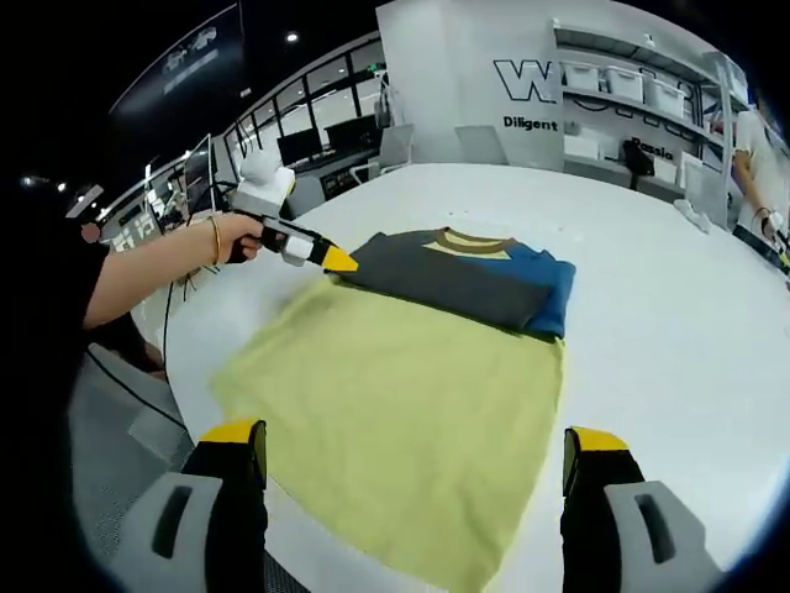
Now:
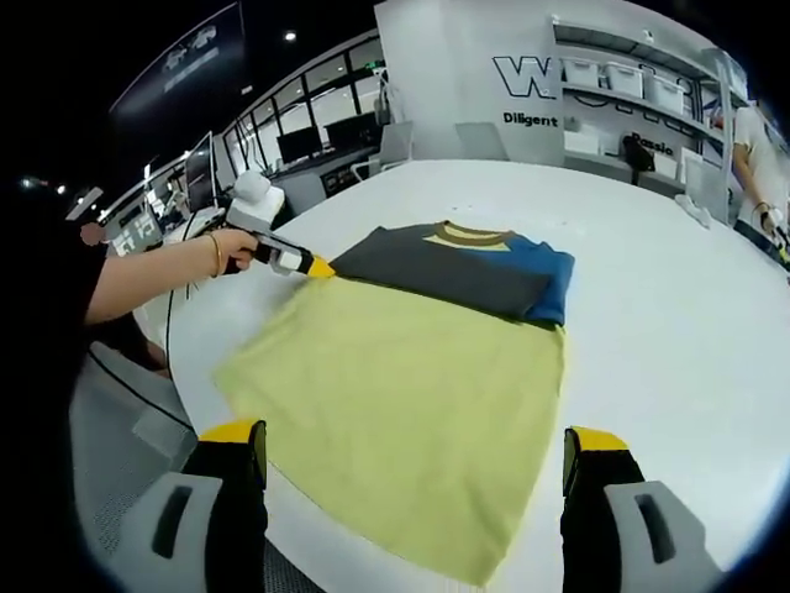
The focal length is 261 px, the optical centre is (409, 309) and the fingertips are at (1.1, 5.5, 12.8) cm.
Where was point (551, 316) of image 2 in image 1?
[550, 329]
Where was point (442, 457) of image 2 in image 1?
[437, 467]
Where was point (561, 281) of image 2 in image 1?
[561, 291]
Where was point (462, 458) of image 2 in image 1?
[457, 470]
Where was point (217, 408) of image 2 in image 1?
[213, 414]
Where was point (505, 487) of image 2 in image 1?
[500, 500]
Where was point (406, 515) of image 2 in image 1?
[398, 524]
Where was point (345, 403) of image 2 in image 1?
[340, 411]
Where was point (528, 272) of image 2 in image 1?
[529, 282]
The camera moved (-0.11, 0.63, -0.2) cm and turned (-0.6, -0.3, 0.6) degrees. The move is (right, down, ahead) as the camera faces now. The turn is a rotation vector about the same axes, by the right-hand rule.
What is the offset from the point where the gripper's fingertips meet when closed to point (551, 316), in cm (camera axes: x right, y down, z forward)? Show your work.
Match in image 1: (550, 329)
Lens distortion: too large to triangulate
Estimated depth ≈ 24.2 cm
Right of the camera ≈ 14.7 cm
Down from the camera ≈ 0.7 cm
Offset = (right, down, depth) - fingertips = (14.7, 0.7, 24.2) - (1.1, 5.5, 12.8) = (13.6, -4.8, 11.4) cm
Between the fingers? no
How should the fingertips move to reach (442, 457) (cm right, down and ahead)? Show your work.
Match in image 1: (437, 467)
Lens distortion: too large to triangulate
Estimated depth ≈ 17.1 cm
Right of the camera ≈ 2.5 cm
Down from the camera ≈ 11.0 cm
Offset = (right, down, depth) - fingertips = (2.5, 11.0, 17.1) - (1.1, 5.5, 12.8) = (1.4, 5.5, 4.3) cm
Between the fingers? no
